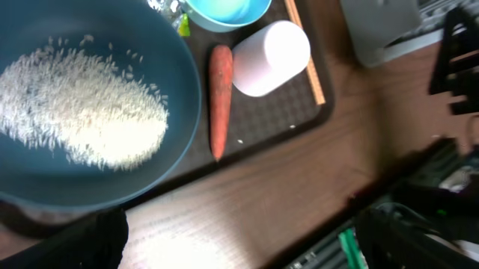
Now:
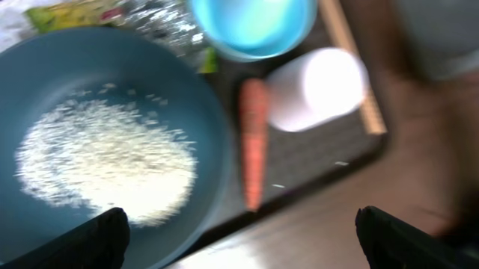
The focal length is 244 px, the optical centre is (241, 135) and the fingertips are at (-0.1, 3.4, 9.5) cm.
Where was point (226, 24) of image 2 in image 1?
out of view
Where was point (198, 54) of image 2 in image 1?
[174, 19]
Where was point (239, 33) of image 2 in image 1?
[212, 4]
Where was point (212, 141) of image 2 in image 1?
[185, 93]
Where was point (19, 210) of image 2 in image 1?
out of view
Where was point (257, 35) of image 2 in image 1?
[227, 7]
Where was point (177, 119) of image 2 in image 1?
[152, 74]
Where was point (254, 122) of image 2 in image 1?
[222, 81]
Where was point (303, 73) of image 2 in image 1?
[264, 38]
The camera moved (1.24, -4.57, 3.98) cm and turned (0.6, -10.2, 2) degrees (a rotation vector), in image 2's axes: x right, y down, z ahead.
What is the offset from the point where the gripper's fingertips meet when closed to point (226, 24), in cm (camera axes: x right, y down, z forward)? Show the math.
Match in image 1: out of view, so can't triangulate
Depth: about 23.1 cm
Right of the camera = (x - centre x) * depth / focal length = (226 - 241) * 23.1 / 244 = -1.4 cm
Down from the camera = (y - centre y) * depth / focal length = (24 - 135) * 23.1 / 244 = -10.5 cm
Offset = (right, down, depth) - fingertips = (-1.4, -10.5, 23.1) - (-0.1, 3.4, 9.5) = (-1.3, -13.9, 13.6) cm
Between the fingers? no
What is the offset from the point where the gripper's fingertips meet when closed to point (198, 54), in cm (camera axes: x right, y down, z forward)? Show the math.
Match in image 1: (174, 19)
Lens distortion: small
Without the rotation = (174, 19) rotated by (-0.6, 10.2, -2) degrees = (215, 27)
Parallax in y = 27 - 54 = -27 px
Pixels from centre = 27 - 135 = -108 px
Depth = (focal length * move down - pixels from centre * move ahead) / parallax = (244 * (-4.57) - (-108) * 3.98) / (-27) = (-1115.08 - (-429.84)) / (-27) = -685.24 / (-27) = 25.4 cm
Right of the camera = (x - centre x) * depth / focal length = (198 - 241) * 25.4 / 244 = -4.5 cm
Down from the camera = (y - centre y) * depth / focal length = (54 - 135) * 25.4 / 244 = -8.4 cm
Offset = (right, down, depth) - fingertips = (-4.5, -8.4, 25.4) - (-0.1, 3.4, 9.5) = (-4.4, -11.8, 15.9) cm
Between the fingers? no
